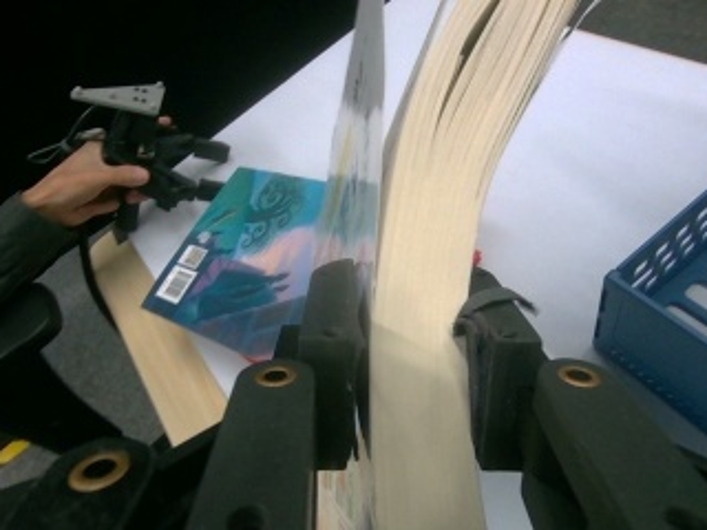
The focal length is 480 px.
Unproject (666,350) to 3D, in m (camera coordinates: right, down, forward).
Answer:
(0.166, 0.045, 0.254)

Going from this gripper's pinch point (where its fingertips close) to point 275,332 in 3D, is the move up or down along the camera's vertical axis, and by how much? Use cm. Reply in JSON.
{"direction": "down", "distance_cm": 4.5}

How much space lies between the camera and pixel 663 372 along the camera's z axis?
270 millimetres

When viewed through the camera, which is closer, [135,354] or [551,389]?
[551,389]

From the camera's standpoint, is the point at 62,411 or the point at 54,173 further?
the point at 62,411

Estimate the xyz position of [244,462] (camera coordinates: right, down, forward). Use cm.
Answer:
(-1.2, 2.2, 5.4)

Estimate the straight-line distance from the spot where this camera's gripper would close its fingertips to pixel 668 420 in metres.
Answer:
0.267

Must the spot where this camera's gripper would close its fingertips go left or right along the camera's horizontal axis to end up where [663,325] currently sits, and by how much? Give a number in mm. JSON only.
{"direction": "right", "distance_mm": 148}

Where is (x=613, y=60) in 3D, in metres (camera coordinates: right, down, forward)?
(0.254, -0.200, 0.467)

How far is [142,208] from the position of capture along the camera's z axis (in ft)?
1.897

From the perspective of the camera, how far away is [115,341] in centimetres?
137.5

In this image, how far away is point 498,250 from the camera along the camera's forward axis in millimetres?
390

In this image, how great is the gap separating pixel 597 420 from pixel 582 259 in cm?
33.4

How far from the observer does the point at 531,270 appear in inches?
14.63

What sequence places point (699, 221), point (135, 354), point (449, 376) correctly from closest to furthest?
1. point (449, 376)
2. point (699, 221)
3. point (135, 354)

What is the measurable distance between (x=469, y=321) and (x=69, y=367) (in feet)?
5.154

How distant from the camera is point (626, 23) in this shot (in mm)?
1418

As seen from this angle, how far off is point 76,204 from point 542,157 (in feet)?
1.495

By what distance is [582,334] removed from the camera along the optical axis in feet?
1.090

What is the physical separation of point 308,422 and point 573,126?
453mm

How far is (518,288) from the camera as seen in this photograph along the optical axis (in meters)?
0.367

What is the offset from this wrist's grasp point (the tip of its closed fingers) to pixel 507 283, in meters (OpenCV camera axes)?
(0.110, 0.008, 0.260)

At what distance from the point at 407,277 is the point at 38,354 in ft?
1.639

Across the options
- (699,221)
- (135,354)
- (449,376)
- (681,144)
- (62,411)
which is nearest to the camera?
(449,376)

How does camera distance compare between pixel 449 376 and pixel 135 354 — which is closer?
pixel 449 376

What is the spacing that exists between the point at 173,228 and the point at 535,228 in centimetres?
38.3

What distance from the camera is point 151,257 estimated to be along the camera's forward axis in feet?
1.727
